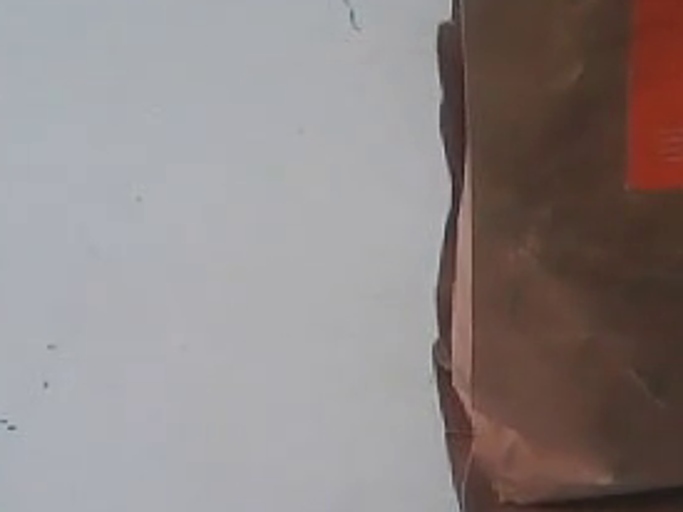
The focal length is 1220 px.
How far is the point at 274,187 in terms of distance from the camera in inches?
14.81

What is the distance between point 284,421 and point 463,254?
3.49 inches

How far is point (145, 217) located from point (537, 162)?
18.5 cm

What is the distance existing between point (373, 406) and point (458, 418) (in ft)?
0.072

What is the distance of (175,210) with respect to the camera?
369 millimetres

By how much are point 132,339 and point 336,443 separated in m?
0.067

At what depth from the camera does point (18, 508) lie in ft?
0.928

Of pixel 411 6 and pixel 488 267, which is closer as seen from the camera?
pixel 488 267

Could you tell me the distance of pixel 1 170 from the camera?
1.278ft

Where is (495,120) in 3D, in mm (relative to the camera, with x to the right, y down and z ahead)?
(26, -23, 206)

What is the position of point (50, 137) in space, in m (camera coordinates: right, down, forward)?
(-0.095, -0.038, 0.403)

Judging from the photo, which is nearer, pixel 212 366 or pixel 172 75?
pixel 212 366

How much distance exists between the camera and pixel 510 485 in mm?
265

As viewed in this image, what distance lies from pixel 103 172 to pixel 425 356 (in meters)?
0.130

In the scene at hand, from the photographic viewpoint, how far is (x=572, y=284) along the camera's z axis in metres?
0.218

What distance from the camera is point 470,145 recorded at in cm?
20.9

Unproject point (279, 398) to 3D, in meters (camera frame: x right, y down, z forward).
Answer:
(-0.016, 0.036, 0.306)

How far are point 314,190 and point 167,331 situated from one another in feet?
0.238

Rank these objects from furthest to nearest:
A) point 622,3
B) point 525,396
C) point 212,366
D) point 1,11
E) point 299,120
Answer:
1. point 1,11
2. point 299,120
3. point 212,366
4. point 525,396
5. point 622,3

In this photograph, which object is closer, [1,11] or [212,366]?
[212,366]

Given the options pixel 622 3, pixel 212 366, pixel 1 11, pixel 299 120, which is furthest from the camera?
pixel 1 11

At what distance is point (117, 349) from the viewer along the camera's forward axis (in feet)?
1.061

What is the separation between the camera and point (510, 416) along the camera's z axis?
24.6cm
